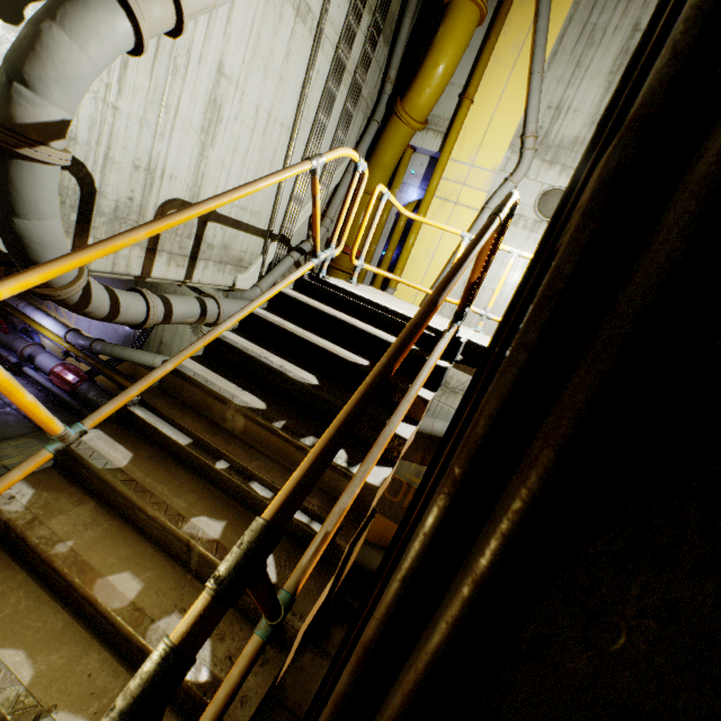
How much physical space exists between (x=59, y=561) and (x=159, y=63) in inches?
226

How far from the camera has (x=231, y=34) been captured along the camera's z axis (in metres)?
5.34

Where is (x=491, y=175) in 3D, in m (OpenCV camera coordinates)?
(3.26, -4.61, 8.96)

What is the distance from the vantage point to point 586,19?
7957 millimetres

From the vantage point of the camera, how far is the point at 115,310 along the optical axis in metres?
4.93

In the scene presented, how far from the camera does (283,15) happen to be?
19.6 feet

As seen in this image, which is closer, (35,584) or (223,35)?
(35,584)

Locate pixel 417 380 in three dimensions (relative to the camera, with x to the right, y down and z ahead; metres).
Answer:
(0.44, 0.15, 2.78)

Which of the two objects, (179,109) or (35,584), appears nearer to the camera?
(35,584)

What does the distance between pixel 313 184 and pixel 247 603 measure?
130 inches

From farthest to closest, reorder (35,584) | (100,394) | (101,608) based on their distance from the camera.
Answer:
(100,394), (35,584), (101,608)

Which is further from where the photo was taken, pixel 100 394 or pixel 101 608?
pixel 100 394

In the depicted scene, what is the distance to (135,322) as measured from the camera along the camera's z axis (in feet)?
17.7

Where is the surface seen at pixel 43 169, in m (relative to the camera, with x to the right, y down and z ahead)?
(-2.83, -1.70, 3.22)

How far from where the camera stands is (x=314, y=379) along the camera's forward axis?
10.2ft

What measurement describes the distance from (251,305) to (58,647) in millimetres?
2518

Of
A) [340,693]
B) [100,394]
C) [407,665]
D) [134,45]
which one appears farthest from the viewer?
[100,394]

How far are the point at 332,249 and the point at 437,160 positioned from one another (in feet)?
24.1

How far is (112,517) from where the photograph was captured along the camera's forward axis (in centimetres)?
228

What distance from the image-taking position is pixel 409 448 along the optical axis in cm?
1053

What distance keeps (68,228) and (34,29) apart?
7.43ft

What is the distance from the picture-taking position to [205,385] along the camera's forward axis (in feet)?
9.20

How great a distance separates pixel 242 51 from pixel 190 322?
4380 mm
